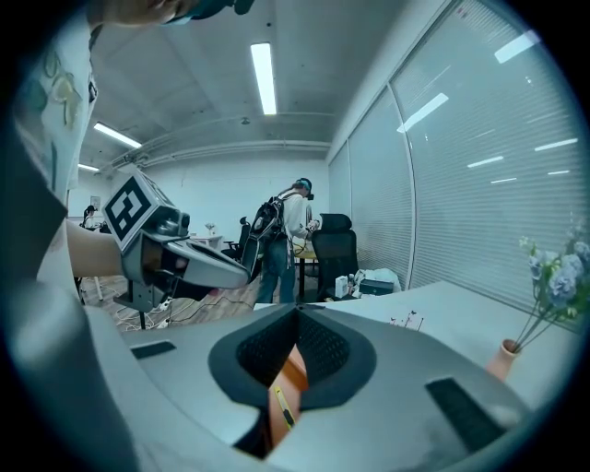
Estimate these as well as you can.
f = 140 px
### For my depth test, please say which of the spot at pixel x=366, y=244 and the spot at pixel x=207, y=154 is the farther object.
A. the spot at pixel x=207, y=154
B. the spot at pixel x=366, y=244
A

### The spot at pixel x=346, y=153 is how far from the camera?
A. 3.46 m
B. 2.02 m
B

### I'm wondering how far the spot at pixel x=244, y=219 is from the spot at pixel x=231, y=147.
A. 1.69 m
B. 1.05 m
A

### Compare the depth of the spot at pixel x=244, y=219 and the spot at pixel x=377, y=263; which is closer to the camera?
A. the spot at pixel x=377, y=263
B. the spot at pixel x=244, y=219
A

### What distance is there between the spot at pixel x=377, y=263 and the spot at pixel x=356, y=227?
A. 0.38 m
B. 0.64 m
B

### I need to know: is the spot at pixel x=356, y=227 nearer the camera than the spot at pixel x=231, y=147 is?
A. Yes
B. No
A

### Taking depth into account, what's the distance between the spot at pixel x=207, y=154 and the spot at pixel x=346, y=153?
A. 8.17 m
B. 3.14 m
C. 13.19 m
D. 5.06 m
B

